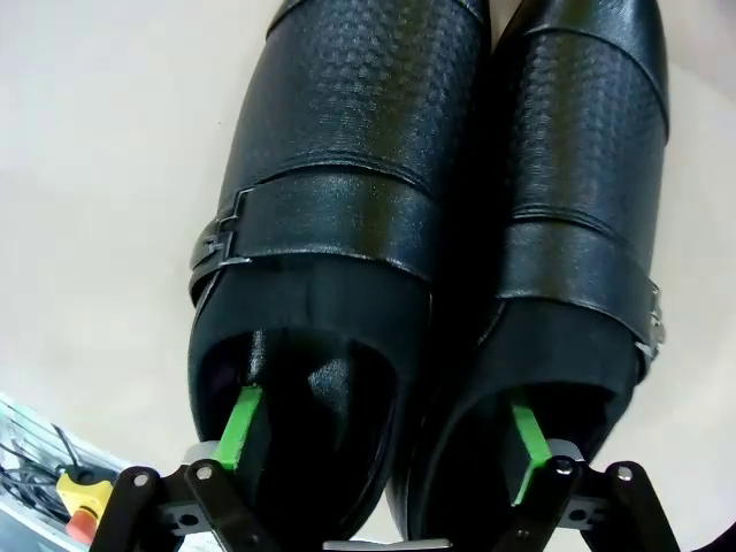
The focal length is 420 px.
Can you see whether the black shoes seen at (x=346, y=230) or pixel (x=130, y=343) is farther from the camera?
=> Pixel (x=130, y=343)
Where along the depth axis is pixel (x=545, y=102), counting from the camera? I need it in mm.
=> 110 mm
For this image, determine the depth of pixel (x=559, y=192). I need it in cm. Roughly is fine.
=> 10 cm
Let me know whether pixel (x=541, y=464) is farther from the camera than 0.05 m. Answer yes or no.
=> Yes
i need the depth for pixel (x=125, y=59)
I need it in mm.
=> 159 mm
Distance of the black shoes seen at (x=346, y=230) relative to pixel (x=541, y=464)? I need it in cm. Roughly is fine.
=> 8 cm
